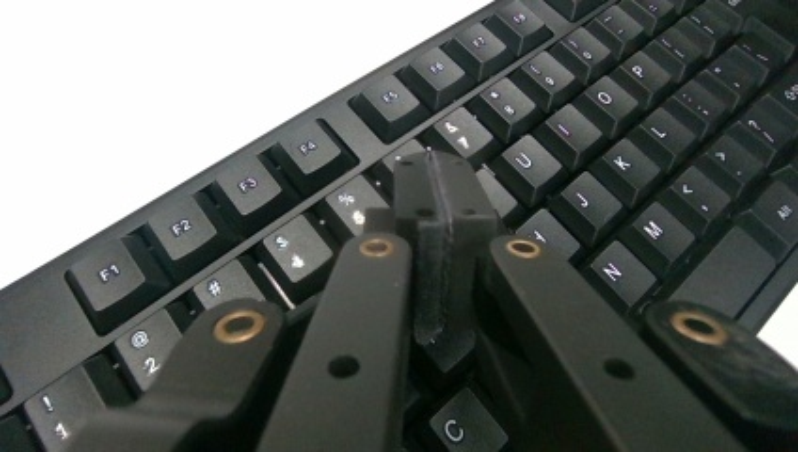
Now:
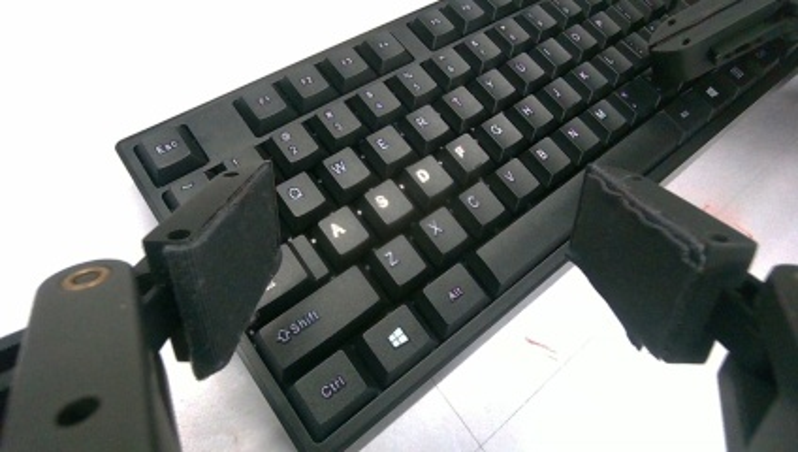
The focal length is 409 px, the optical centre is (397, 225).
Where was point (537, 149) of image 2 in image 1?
hidden
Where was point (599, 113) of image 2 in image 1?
[647, 229]
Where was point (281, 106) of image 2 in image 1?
[136, 281]
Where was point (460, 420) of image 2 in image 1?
out of view
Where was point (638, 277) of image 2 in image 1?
on the gripper
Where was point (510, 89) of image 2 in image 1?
[507, 203]
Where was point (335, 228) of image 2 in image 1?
out of view
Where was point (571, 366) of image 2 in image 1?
out of view
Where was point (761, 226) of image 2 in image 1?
out of view
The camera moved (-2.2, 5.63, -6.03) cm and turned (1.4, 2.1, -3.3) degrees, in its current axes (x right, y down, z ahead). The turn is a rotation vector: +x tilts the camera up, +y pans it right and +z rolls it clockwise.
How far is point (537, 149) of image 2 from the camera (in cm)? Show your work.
Same point in image 1: hidden, so can't triangulate
Depth by eye ≈ 16.3 cm
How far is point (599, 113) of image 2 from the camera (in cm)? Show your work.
Same point in image 1: (647, 229)
Lens distortion: small
Without the rotation = (647, 229) rotated by (-1.4, -2.1, 3.3) degrees = (626, 252)
Disparity in y = 252 − 113 = 139 px
Pixels from centre = 252 − 225 = 27 px
Depth = (focal length × move down − pixels from centre × move ahead) / disparity = (409 × 5.63 − 27 × (-6.03)) / 139 = (2302.67 − (-162.81)) / 139 = 2465.48 / 139 = 17.7 cm
